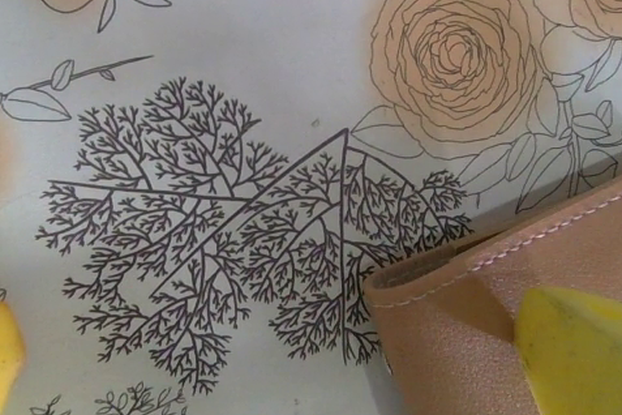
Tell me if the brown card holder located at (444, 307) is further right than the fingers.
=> Yes.
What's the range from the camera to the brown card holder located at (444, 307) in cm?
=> About 9.4 cm.
